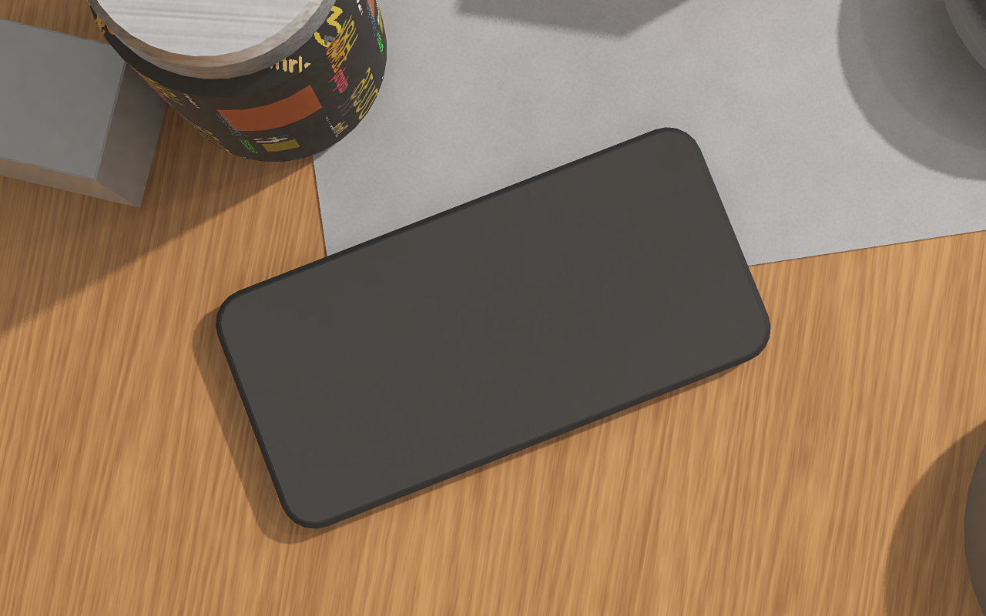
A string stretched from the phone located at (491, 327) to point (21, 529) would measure 15 cm.
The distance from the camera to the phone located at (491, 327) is 41 cm.
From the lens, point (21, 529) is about 42 cm away.
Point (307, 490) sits 41 cm from the camera.
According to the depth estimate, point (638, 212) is 42 cm from the camera.
